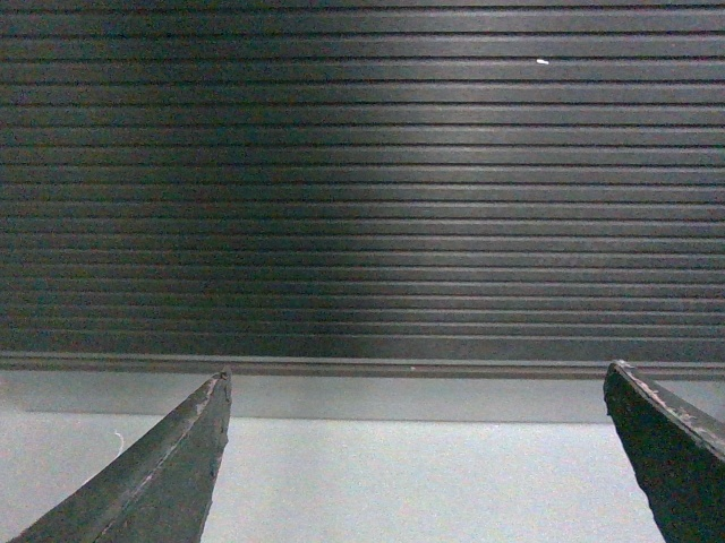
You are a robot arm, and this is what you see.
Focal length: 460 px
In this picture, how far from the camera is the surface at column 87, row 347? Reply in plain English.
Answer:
The distance from the camera to the surface at column 87, row 347 is 64.7 cm.
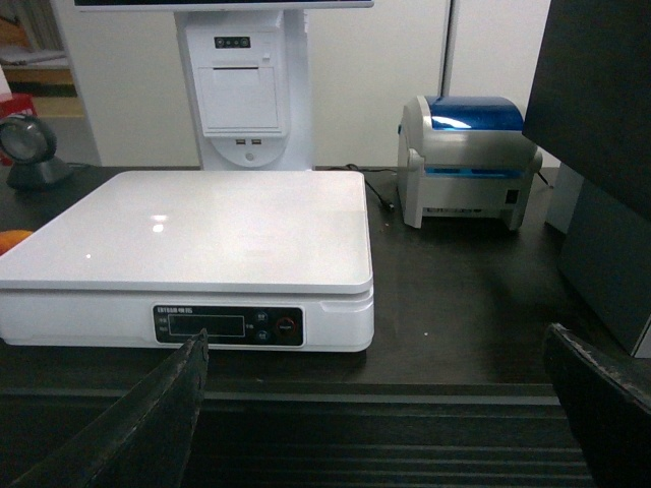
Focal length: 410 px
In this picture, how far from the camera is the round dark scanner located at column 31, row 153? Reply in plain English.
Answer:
The distance from the camera to the round dark scanner located at column 31, row 153 is 75.5 cm.
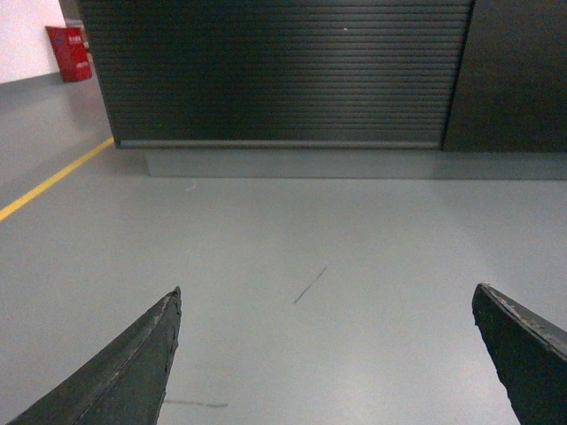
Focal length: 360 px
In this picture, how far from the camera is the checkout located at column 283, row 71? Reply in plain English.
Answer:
The distance from the camera to the checkout located at column 283, row 71 is 121.2 cm.
